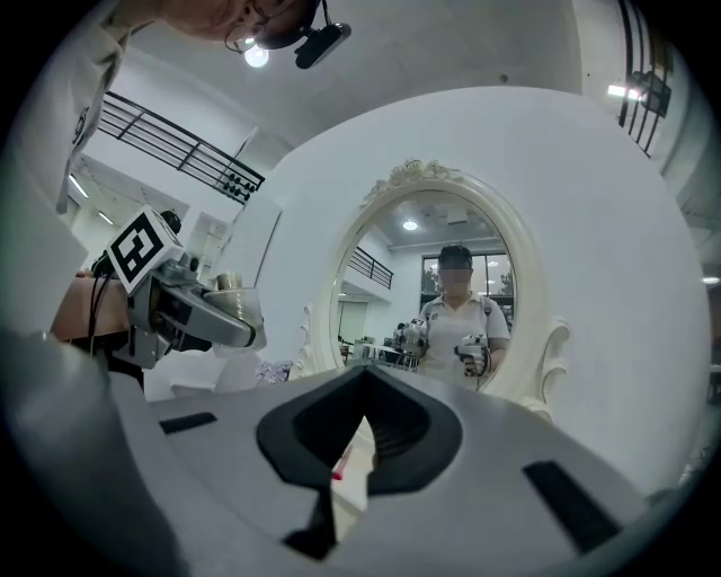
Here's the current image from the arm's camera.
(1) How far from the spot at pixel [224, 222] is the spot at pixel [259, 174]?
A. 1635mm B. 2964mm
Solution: A
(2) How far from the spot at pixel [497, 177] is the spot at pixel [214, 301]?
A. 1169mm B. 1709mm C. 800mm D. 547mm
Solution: D
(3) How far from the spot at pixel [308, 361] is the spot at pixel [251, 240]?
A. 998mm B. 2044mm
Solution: A
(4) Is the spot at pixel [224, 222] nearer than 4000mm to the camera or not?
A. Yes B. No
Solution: A
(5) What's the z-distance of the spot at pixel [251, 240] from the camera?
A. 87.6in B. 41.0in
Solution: B
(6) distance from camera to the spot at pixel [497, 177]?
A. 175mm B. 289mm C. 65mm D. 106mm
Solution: B
